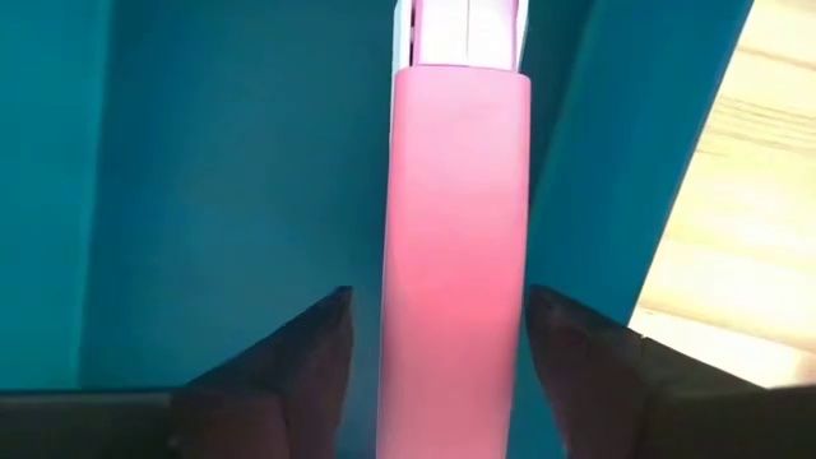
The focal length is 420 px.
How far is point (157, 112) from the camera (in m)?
0.153
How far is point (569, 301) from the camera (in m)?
0.094
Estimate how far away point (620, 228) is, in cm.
10.1
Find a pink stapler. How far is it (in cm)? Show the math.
Location: (460, 103)
Opposite edges: (387, 226), (526, 232)
Size in the image = √((526 − 387)² + (232 − 226)²) = 139 px
Real size ≈ 3.1 cm
Depth = focal length × real size ÷ size in the image = 420 × 3.1 ÷ 139 = 9.4 cm
